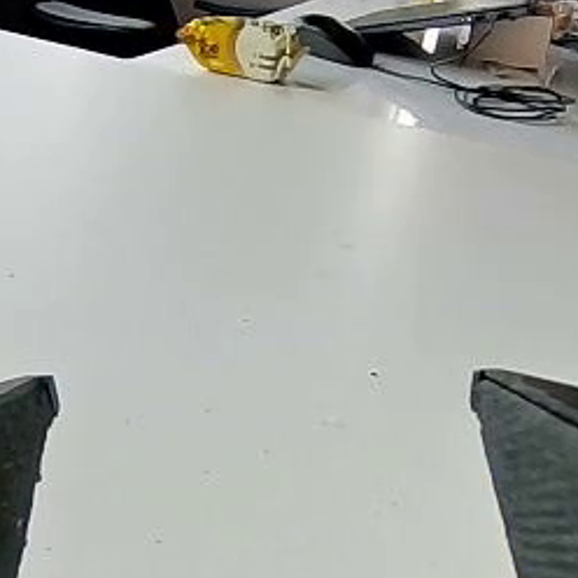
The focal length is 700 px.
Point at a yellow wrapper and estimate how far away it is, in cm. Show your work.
Pixel: (231, 45)
Opposite edges: (179, 38), (301, 57)
Size in pixels = sqrt((301 - 179)^2 + (57 - 38)^2) = 123 px
True size: about 10.2 cm
Depth = focal length * true size / size in pixels = 700 * 10.2 / 123 = 58.0 cm
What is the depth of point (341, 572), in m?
0.175
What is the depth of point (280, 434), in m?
0.215
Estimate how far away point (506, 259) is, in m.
0.354
